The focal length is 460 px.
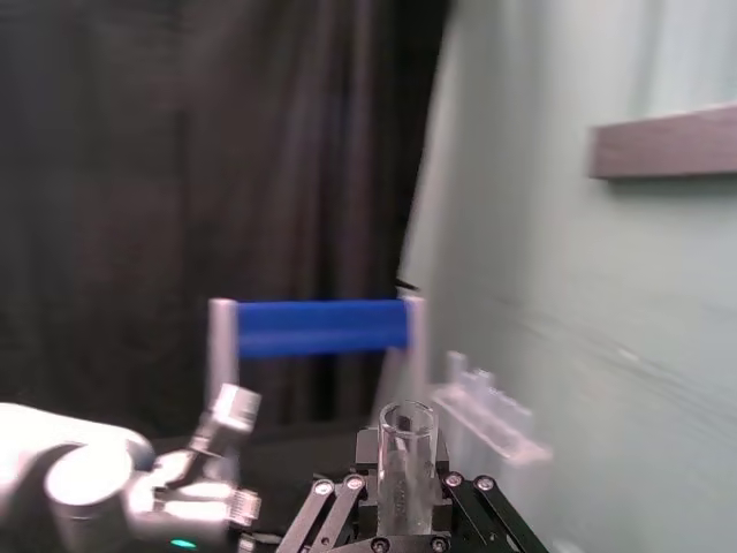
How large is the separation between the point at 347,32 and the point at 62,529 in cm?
96.9

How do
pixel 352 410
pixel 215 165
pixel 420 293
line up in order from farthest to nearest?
pixel 420 293 > pixel 215 165 > pixel 352 410

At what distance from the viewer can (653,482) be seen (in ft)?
2.33

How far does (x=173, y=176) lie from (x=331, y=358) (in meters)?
0.60

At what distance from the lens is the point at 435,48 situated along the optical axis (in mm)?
1199

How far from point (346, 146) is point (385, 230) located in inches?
7.98

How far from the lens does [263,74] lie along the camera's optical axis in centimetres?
110.6

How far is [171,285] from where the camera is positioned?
1158mm

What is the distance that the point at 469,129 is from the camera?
118.3 centimetres

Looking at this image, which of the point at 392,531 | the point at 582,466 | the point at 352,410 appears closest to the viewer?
the point at 392,531

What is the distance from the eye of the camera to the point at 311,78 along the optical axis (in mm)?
1063

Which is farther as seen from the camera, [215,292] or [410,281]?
[410,281]

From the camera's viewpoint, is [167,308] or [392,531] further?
[167,308]

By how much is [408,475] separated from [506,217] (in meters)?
0.97

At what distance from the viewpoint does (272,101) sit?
1.11 meters

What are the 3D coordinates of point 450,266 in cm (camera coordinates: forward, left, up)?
(127.2, -21.8, 4.8)

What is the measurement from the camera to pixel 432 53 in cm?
119.6

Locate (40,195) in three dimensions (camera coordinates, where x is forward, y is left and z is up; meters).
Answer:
(1.063, 0.786, 0.209)

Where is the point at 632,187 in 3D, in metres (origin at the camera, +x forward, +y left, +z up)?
(0.743, -0.429, 0.159)

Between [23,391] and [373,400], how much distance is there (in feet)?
2.91

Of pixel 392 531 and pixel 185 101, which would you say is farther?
pixel 185 101

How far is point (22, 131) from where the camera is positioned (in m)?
1.03

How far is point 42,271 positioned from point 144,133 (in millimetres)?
420
